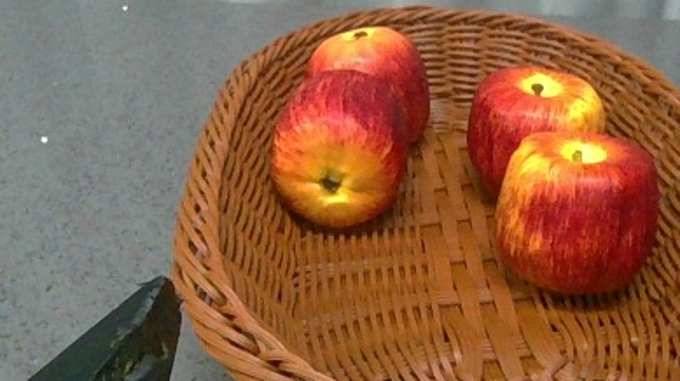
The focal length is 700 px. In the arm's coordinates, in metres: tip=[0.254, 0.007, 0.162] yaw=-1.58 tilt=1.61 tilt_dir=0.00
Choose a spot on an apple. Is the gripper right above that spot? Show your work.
Apple: pixel (581, 193)
Spot straight below the gripper: below the picture
Gap right in the picture ~ 0.065 m
Gap up in the picture ~ 0.150 m
Picture right, in the arm's axes = (cos(yaw), sin(yaw)) = (cos(-1.58), sin(-1.58)) = (-0.009, -1.000)
Picture up, in the arm's axes = (-sin(yaw), cos(yaw)) = (1.000, -0.009)
Move = gap right * picture right + gap up * picture up = 0.065 * (-0.009, -1.000) + 0.150 * (1.000, -0.009) = (0.149, -0.066) m
Target = tip + move = (0.254, 0.007) + (0.149, -0.066) = (0.403, -0.059) m
Length of the move = sqrt(0.149**2 + (-0.066)**2) = 0.163 m
Lined up (within 0.02 m)? 0.163 >= 0.02, so no
